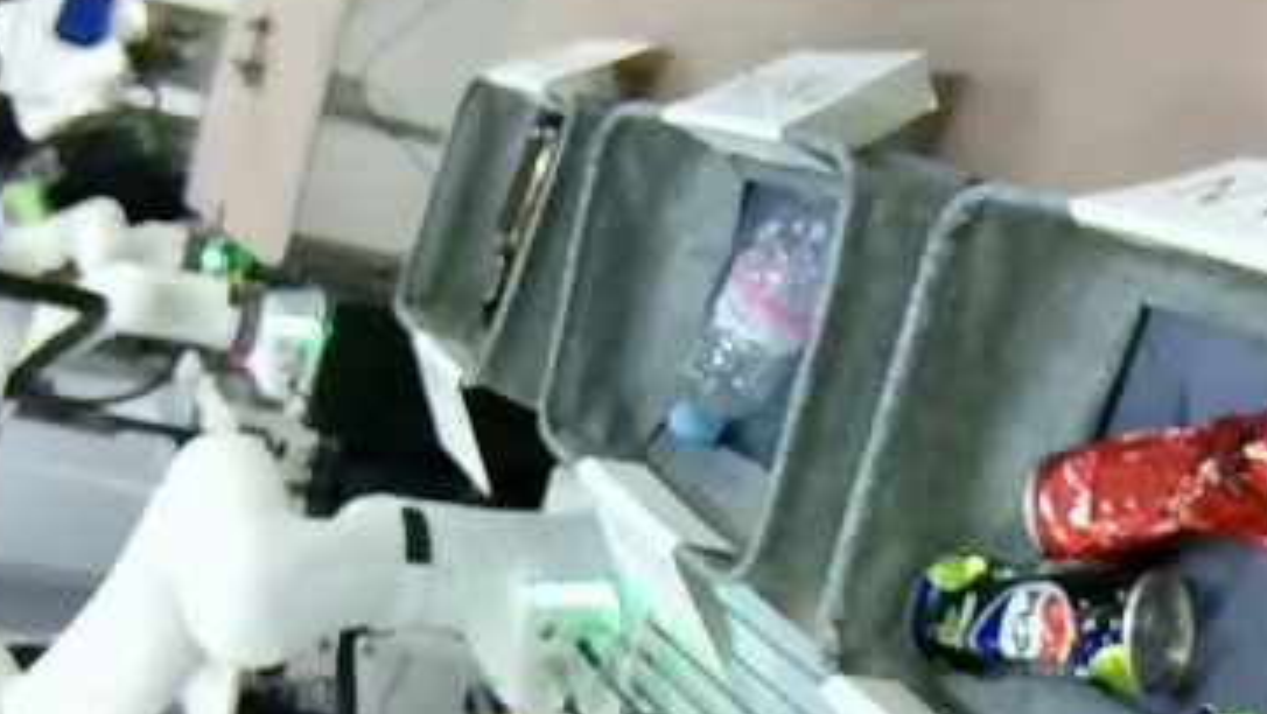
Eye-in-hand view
**Let's figure out how wide the dark can at pixel column 1093, row 624 is. In inches, please. Answer in a sentence.**
It's about 1.7 inches across.

**Compute the depth of the dark can at pixel column 1093, row 624 in camera coordinates. In inches, please. Tell me briefly.**
Roughly 19.1 inches.

